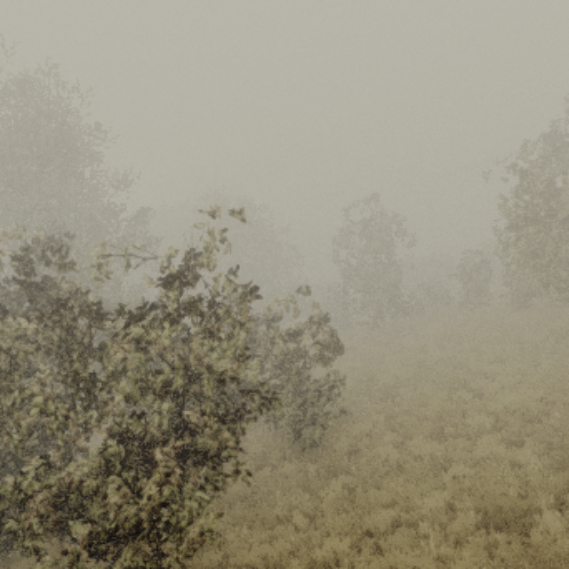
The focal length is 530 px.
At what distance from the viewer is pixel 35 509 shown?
21.6 ft

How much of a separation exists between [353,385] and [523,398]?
7854mm

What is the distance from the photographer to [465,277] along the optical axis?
28529mm

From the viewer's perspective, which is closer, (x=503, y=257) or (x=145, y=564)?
(x=145, y=564)

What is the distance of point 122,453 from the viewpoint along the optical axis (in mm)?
7067

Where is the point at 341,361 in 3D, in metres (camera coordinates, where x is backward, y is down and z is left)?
(-23.89, 3.43, -2.28)

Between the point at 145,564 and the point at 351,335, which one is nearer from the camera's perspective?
the point at 145,564

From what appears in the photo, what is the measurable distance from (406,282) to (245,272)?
14807 mm

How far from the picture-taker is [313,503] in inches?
410

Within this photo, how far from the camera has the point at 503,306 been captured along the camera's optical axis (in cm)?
2756

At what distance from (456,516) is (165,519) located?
4571mm

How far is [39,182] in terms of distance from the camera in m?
19.0

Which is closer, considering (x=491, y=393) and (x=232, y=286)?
(x=232, y=286)

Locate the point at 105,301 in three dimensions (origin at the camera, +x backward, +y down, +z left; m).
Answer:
(-22.06, 0.78, 7.83)

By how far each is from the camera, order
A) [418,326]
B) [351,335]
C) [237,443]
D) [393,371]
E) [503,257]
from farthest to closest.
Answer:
[351,335]
[418,326]
[503,257]
[393,371]
[237,443]

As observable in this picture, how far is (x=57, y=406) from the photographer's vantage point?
6.56 m

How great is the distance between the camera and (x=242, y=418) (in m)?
8.24

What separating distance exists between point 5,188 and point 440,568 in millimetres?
19037

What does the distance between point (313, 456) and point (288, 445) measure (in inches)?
31.1

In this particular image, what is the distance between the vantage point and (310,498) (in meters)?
10.7

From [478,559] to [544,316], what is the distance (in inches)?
671

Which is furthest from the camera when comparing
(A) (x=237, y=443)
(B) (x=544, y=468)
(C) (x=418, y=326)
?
(C) (x=418, y=326)
